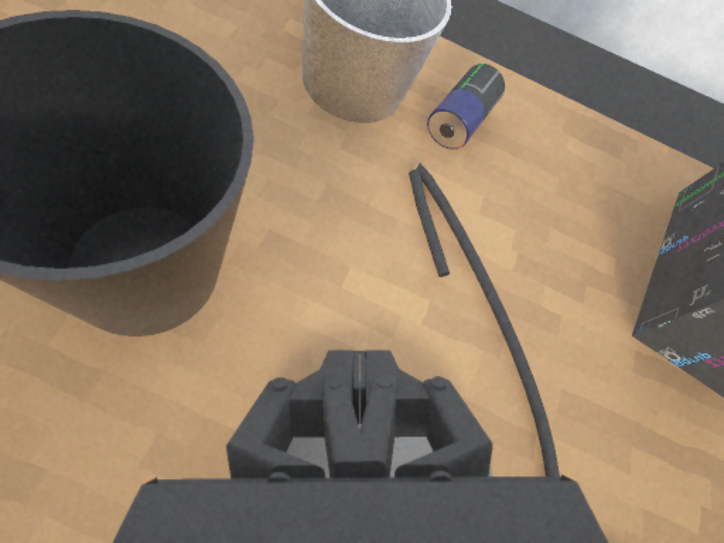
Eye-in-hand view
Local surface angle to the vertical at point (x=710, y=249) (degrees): 0
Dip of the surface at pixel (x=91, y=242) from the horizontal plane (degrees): 0
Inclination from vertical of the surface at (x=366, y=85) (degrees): 5
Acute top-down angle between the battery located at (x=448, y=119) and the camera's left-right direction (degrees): 56
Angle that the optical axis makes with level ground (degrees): 62
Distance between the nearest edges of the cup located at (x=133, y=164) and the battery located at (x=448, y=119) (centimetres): 13.4
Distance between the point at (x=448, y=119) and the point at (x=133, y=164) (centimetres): 16.2
